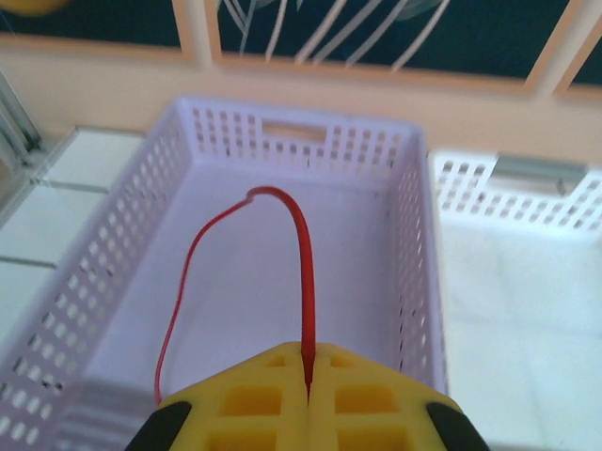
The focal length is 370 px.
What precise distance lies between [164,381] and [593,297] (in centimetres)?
38.1

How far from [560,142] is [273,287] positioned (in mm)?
359

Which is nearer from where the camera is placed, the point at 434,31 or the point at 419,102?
the point at 434,31

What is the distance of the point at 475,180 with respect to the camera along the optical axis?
35.1 centimetres

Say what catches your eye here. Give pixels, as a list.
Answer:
- red cable (303, 255)

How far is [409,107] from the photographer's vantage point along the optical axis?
40.2 cm

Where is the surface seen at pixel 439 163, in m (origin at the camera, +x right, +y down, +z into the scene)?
(0.130, -0.059, 0.343)

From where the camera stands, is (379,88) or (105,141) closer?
(379,88)

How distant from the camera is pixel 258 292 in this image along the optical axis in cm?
33.0

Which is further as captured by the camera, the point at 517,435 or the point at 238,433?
the point at 517,435

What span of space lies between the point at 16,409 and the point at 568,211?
472 millimetres

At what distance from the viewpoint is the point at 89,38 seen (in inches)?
14.99

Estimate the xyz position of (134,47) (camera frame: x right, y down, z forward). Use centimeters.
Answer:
(-17.1, -18.8, 38.4)

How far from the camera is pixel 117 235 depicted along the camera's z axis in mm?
304

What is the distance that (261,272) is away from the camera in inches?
13.54

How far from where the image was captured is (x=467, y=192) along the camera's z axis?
0.36 metres

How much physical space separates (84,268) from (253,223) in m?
0.16

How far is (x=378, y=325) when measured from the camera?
0.32 m
